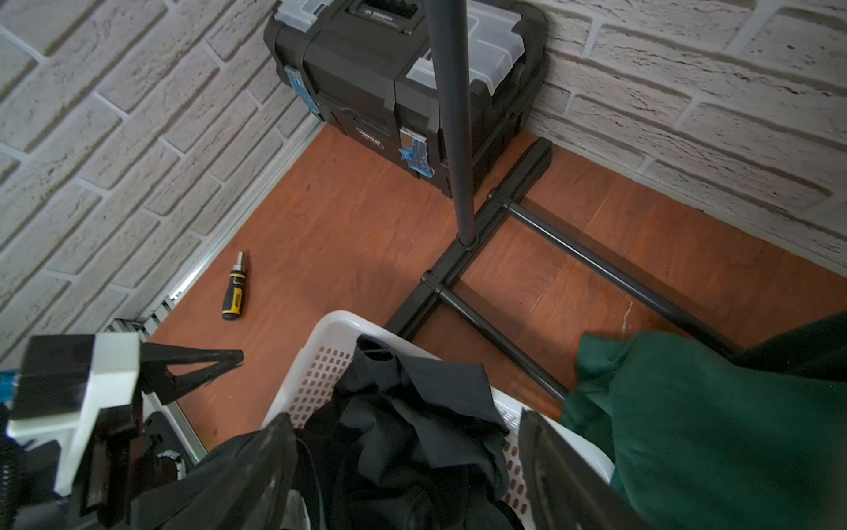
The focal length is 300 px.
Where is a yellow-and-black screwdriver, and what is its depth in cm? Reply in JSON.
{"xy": [234, 300], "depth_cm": 51.8}
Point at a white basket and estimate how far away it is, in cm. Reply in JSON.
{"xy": [322, 361], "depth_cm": 38.5}
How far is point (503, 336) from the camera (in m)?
0.39
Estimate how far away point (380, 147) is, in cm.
52.4
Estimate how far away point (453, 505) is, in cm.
30.2
